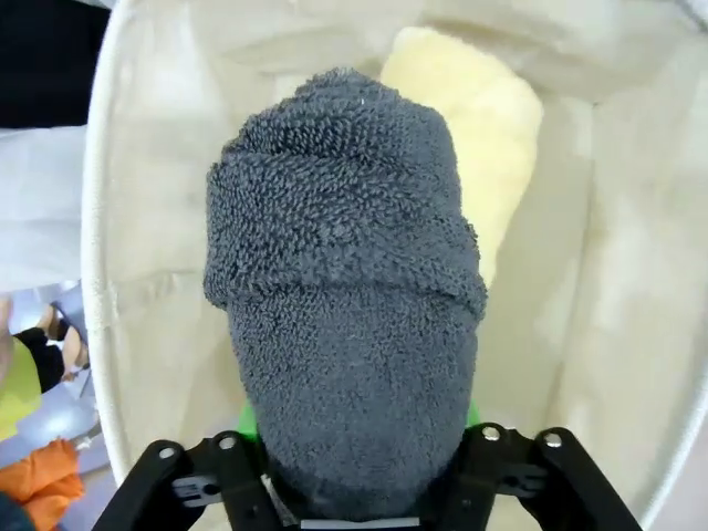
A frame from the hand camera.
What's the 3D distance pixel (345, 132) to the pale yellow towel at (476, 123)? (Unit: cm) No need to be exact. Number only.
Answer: 9
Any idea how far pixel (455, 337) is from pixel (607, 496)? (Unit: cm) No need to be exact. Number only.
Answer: 5
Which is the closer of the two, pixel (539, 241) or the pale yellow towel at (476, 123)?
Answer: pale yellow towel at (476, 123)
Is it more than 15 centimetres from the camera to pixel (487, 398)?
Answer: Yes
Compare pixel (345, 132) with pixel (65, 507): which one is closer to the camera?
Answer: pixel (345, 132)
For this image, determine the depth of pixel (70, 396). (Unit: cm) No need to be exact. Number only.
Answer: 133
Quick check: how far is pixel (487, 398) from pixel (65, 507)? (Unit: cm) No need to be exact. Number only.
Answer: 158
